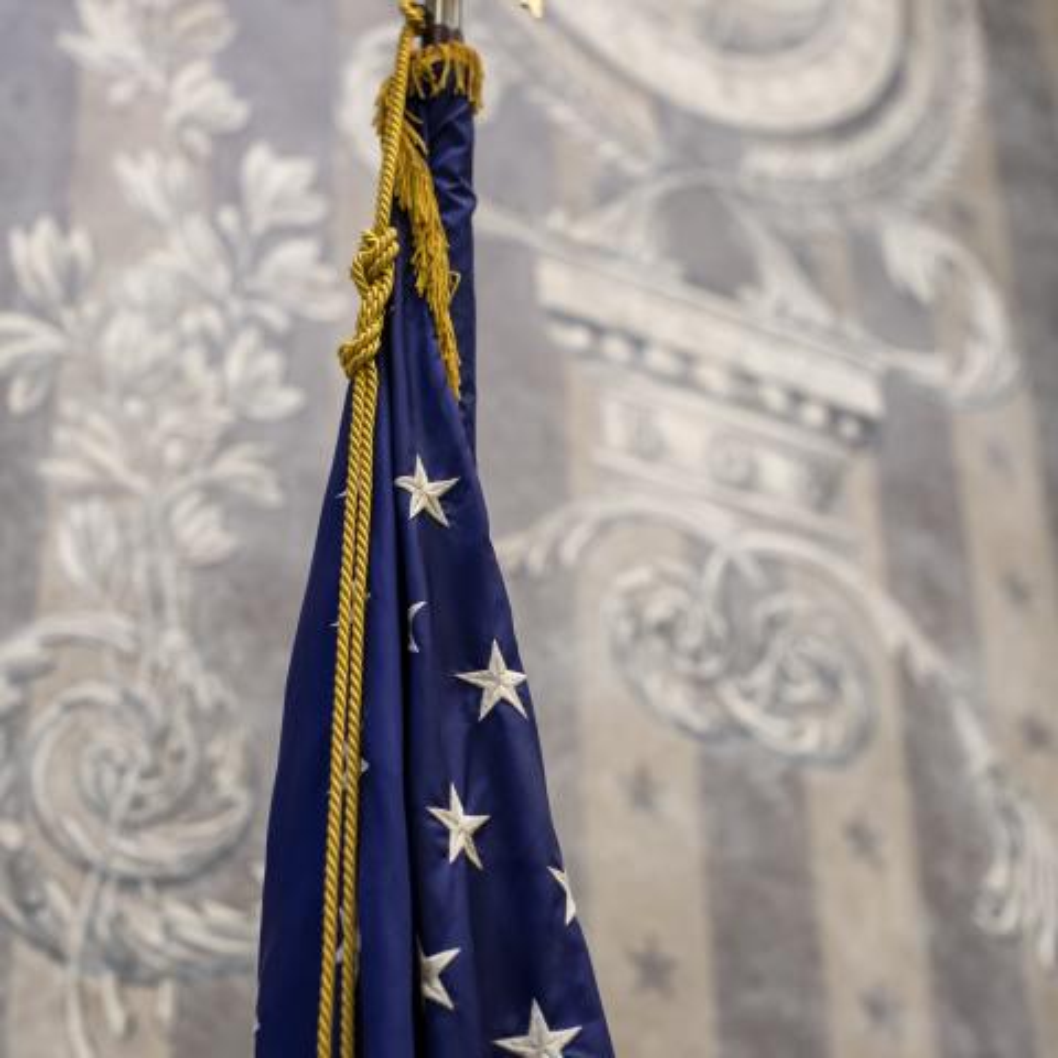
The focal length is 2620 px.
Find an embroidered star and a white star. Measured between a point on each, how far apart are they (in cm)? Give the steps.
Embroidered star: at (461, 829), depth ~ 177.7 cm
White star: at (497, 684), depth ~ 184.0 cm
Gap across the image ~ 9.8 cm
Depth gap = 184.0 - 177.7 = 6.3 cm
Distance = sqrt(gap across the image**2 + depth gap**2) = sqrt(9.8**2 + 6.3**2) = 11.7 cm
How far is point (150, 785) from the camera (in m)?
2.152
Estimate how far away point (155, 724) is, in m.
2.174
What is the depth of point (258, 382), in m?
2.337
